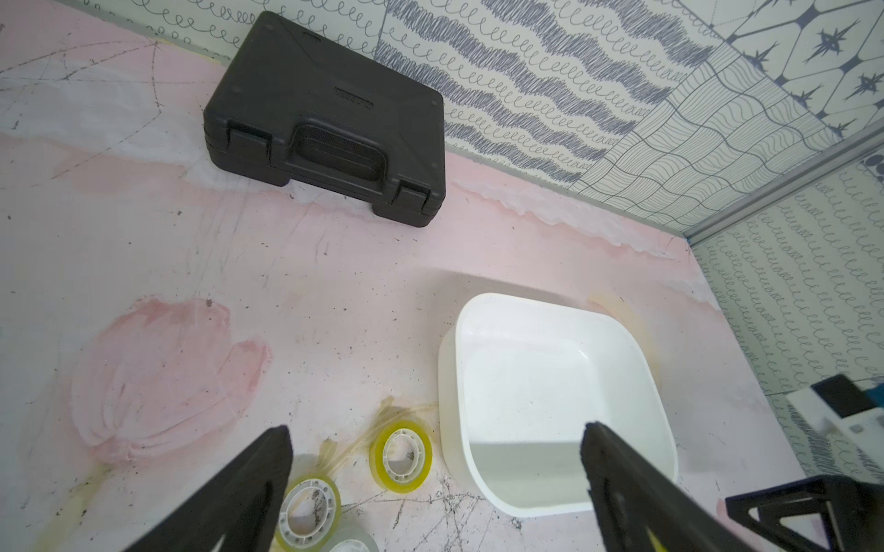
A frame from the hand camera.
**Question:** How is the yellowish roll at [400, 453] positioned relative to the gripper's fingertips? Answer with x, y, z in cm, where the camera axes are x right, y down, z forward.
**Answer:** -3.1, 9.6, 16.8

